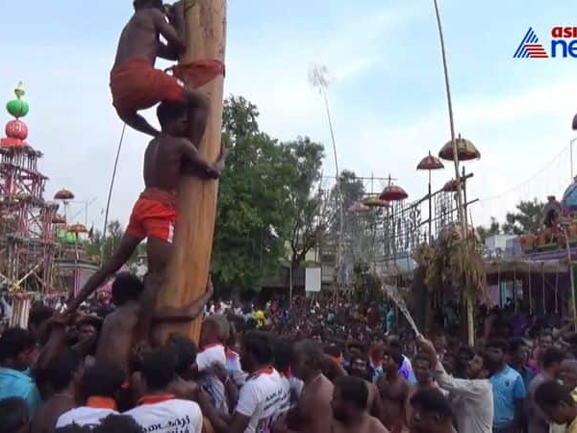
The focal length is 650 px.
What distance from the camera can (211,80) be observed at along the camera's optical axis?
13.7ft

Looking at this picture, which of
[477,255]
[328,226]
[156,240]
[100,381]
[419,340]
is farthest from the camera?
[328,226]

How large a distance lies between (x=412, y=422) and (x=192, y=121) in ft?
7.36

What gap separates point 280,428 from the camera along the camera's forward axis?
436cm

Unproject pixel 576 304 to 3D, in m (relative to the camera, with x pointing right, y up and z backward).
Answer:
(7.46, -2.28, -16.49)

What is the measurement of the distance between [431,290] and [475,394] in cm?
1089

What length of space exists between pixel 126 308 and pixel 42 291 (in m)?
32.5

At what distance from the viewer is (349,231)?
26.4 m

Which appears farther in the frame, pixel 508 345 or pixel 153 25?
pixel 508 345

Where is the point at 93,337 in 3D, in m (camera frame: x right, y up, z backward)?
(-1.35, -0.84, -4.54)

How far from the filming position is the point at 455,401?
5488 mm

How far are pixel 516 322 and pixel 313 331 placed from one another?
5.65 m

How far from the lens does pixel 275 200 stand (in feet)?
104

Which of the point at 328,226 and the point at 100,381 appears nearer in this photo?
the point at 100,381

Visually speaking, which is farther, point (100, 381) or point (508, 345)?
point (508, 345)

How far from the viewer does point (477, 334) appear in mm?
17207

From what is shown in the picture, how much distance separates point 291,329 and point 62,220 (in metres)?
29.3

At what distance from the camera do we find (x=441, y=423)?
3.45 metres

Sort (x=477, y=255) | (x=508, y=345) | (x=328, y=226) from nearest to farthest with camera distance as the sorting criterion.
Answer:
1. (x=508, y=345)
2. (x=477, y=255)
3. (x=328, y=226)

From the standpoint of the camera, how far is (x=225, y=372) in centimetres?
498

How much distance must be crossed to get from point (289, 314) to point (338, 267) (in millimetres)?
2651

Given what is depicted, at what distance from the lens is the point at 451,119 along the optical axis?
12782mm

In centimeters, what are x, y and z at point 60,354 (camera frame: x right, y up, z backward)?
(-141, -86, -407)
